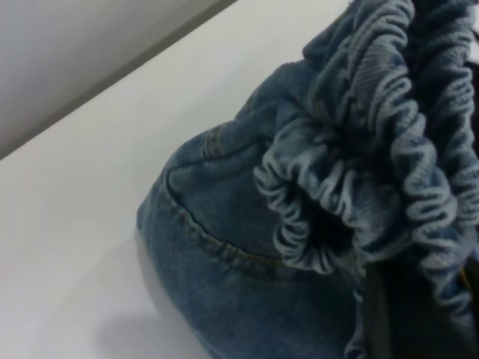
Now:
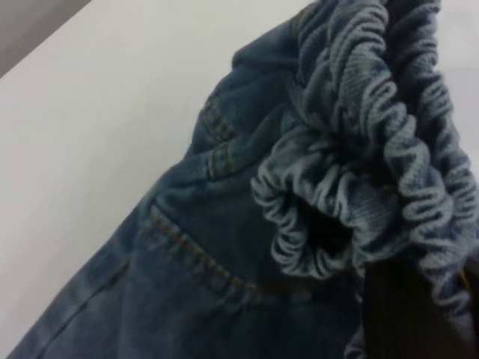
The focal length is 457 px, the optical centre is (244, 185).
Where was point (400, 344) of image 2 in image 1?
on the gripper
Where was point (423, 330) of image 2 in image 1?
on the gripper
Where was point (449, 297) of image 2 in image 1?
on the gripper
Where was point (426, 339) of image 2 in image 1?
on the gripper
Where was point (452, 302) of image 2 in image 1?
on the gripper
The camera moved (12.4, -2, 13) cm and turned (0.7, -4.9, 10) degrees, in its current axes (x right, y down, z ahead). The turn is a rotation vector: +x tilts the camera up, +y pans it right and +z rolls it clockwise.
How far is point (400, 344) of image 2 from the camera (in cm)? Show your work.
Same point in image 1: it moves with the camera, so can't triangulate
Depth ≈ 8.6 cm
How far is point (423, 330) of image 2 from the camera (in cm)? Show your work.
Same point in image 1: it moves with the camera, so can't triangulate
Depth ≈ 9.0 cm
